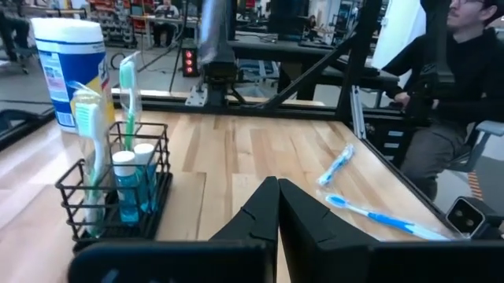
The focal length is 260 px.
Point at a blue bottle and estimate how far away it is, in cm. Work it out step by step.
Pixel: (144, 148)
Endpoints: (143, 144), (153, 211)
Size in the image = √((153 − 143)² + (211 − 144)²) = 68 px
True size ≈ 8.4 cm
Distance = focal length × true size ÷ size in the image = 260 × 8.4 ÷ 68 = 32.1 cm
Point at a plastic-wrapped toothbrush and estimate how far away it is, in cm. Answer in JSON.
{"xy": [324, 181], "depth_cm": 44.3}
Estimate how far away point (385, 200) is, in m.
0.414
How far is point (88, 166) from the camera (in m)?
0.221
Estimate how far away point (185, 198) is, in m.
0.373
